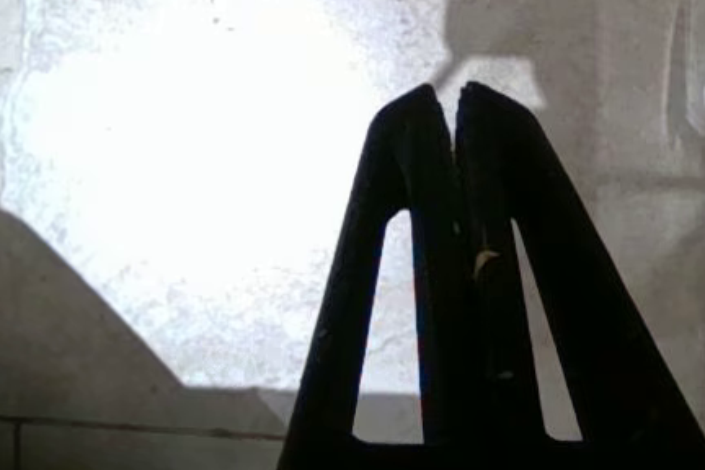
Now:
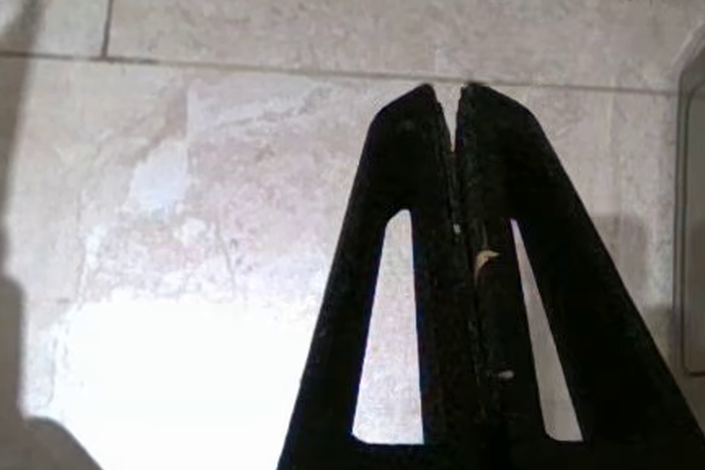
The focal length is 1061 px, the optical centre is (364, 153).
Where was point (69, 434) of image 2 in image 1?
[27, 227]
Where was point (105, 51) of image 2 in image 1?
out of view
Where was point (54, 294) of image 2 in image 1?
out of view
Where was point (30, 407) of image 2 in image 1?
out of view
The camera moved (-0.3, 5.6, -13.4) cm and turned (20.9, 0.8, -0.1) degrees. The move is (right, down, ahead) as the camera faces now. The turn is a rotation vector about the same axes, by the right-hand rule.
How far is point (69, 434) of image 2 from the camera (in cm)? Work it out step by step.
Same point in image 1: (27, 227)
Lens distortion: small
With the camera's turn undone = (27, 227) rotated by (-20.9, -0.8, 0.1) degrees = (-25, 646)
Disparity in y = 646 - 434 = 212 px
Pixels from centre = 646 - 153 = 493 px
Depth = (focal length * move down - pixels from centre * move ahead) / disparity = (1061 * 5.6 - 493 * (-13.4)) / 212 = (5941.6 - (-6606.2)) / 212 = 12547.8 / 212 = 59.2 cm
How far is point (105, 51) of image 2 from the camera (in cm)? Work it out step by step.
Same point in image 1: out of view, so can't triangulate
Depth ≈ 64.9 cm
